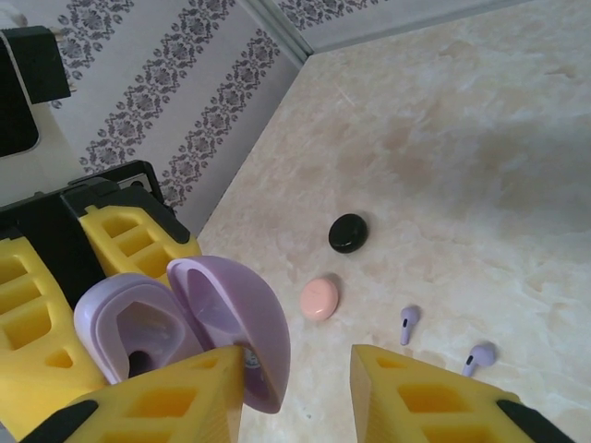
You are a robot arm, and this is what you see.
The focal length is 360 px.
If the lid were perfectly sharp in this shot, would any blur on the pink round disc at pixel <319, 298> come from it being in front of the focus or behind the focus? Answer: behind the focus
If a line-scan sensor read this frame column by column starting from the right edge, which would it capture first, the lid or the black round disc at pixel <348, 233>? Answer: the black round disc
If the items were listed from top to bottom as they appear in the image, would the black round disc at pixel <348, 233> come before the lid? Answer: yes
A mislabeled point sits on the black round disc at pixel <348, 233> although it was supposed to mark the lid. Is the mistake an offset to the right or left? Answer: right
Would a depth camera at this viewpoint give the black round disc at pixel <348, 233> a greater depth reading than the lid? Answer: yes
Measuring distance in pixels from the image's bottom edge, which of the black round disc at pixel <348, 233> or the lid is farther? Answer: the black round disc
